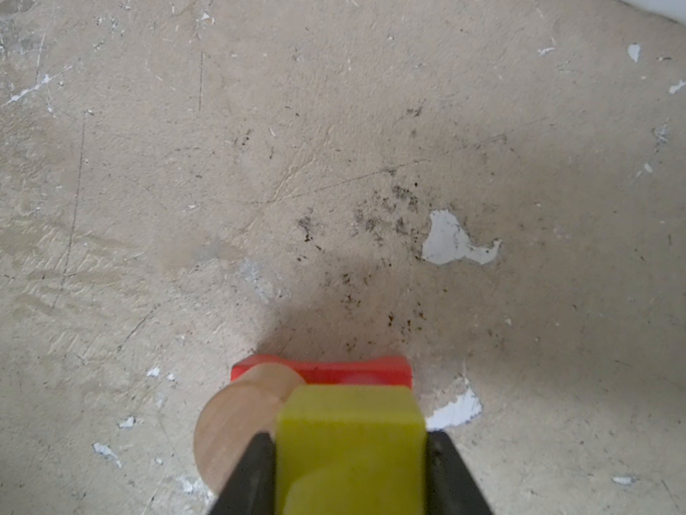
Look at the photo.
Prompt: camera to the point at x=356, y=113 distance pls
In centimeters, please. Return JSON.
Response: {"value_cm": 19.0}

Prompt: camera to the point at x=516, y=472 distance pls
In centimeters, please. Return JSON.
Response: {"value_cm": 17.8}

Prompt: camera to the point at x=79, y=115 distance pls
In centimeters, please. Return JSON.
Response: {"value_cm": 19.7}

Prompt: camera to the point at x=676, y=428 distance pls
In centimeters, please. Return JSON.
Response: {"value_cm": 17.6}

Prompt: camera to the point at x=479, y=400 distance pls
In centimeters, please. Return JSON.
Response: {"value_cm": 18.1}

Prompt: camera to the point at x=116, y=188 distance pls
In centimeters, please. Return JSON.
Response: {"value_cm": 19.4}

